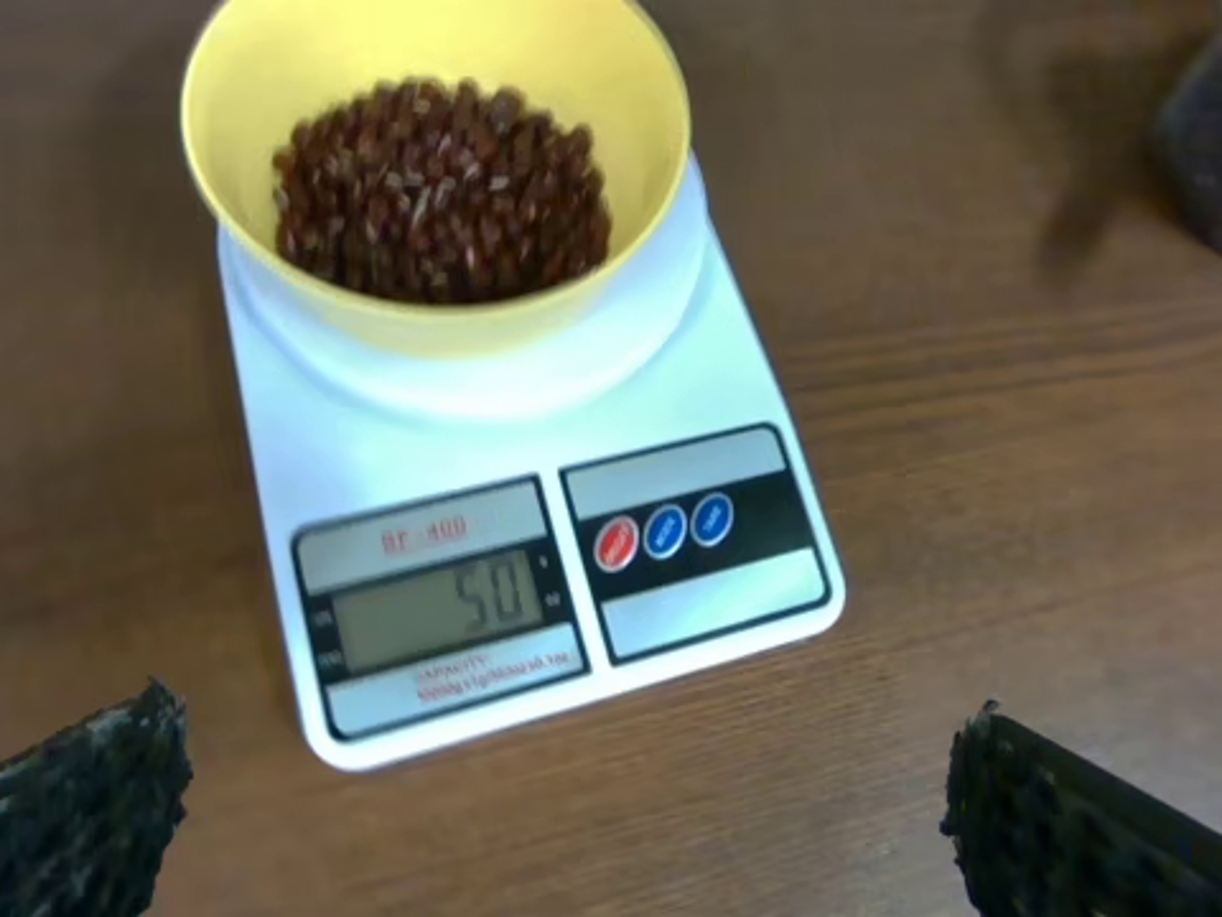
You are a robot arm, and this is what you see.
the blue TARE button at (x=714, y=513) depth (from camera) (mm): 237
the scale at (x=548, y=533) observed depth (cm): 22.8
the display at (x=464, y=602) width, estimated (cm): 2.1
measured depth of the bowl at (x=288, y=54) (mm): 218
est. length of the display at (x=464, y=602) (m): 0.051
